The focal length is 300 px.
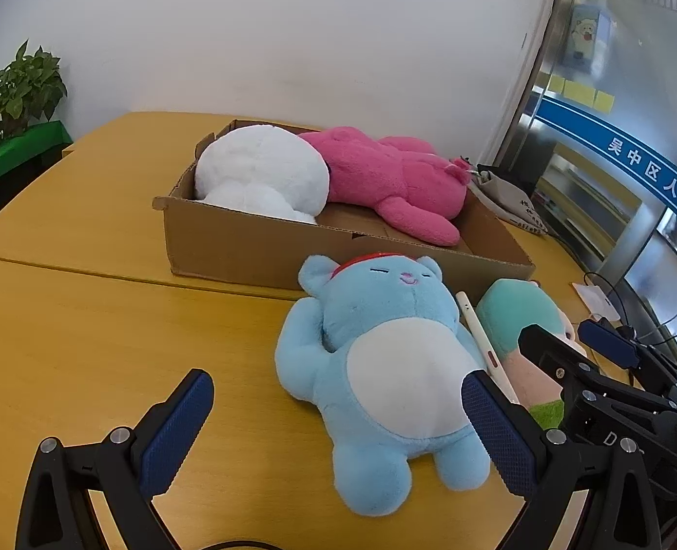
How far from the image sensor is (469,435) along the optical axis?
0.17m

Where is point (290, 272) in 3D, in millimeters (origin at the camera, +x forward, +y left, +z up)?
(283, 46, 3)

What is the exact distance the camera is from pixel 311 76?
784mm

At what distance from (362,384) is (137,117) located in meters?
0.99

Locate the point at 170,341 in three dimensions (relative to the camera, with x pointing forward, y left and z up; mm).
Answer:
(219, 141, -55)

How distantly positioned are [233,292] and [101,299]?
0.459 feet

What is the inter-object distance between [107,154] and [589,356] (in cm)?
98.9

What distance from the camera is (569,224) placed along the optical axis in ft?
2.46

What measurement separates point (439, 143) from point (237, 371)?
1044mm

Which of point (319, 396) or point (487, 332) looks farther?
point (487, 332)

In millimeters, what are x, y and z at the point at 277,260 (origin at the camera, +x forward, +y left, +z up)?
(271, 56, 13)

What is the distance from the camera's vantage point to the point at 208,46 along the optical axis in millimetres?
652

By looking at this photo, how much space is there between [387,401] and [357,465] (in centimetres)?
4.3

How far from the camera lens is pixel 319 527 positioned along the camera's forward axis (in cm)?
14.3

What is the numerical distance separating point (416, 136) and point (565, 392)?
1.03 metres

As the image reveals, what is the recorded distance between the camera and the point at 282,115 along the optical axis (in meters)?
0.86

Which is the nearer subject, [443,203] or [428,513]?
[428,513]

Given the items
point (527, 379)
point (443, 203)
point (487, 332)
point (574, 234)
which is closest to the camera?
point (527, 379)

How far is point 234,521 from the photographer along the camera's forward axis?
0.13m

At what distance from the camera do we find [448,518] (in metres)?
0.16

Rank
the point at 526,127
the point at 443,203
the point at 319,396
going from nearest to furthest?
the point at 319,396 < the point at 443,203 < the point at 526,127

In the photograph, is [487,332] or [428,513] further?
[487,332]

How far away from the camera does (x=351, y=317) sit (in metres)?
0.20
